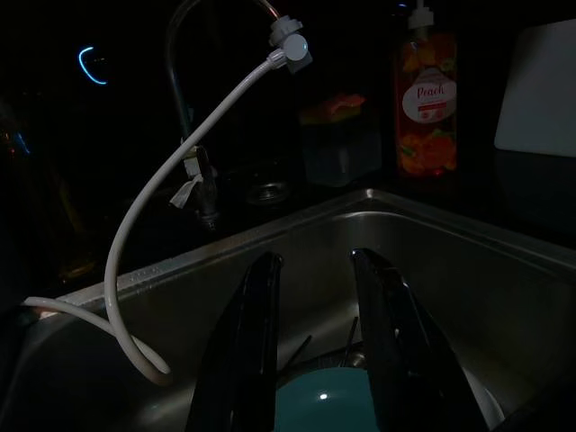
depth of the teal plate at pixel (319, 400) - 45.6 cm.
sensor-to-pixel (540, 290) distance - 37.5 cm.
nearer the camera, pixel (171, 23) or pixel (202, 405) - Pixel (202, 405).
closer one (pixel (335, 292), pixel (203, 313)) - Pixel (203, 313).
pixel (224, 391) distance to camera - 6.2 cm.
distance pixel (335, 292) to the teal plate at pixel (319, 400) - 19.1 cm.
